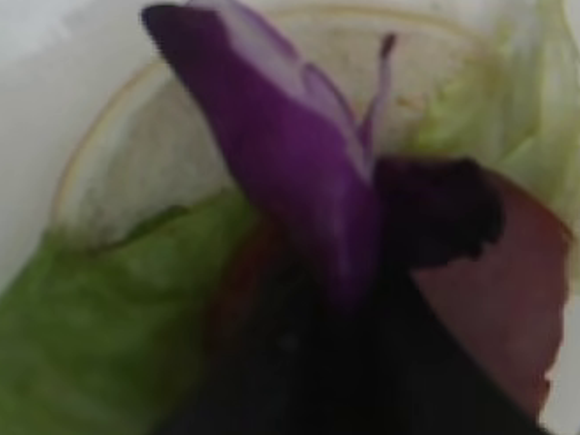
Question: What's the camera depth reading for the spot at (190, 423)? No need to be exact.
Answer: 8 centimeters.

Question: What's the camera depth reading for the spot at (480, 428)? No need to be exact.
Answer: 8 centimeters.

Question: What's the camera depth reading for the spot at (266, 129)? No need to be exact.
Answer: 11 centimeters.

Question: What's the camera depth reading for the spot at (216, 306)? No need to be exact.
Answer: 13 centimeters.

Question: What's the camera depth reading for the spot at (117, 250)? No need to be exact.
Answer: 13 centimeters.

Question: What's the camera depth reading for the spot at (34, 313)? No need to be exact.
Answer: 13 centimeters.

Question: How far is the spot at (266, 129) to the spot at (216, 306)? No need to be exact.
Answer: 3 centimeters.

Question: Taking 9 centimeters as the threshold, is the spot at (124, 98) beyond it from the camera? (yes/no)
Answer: Yes.

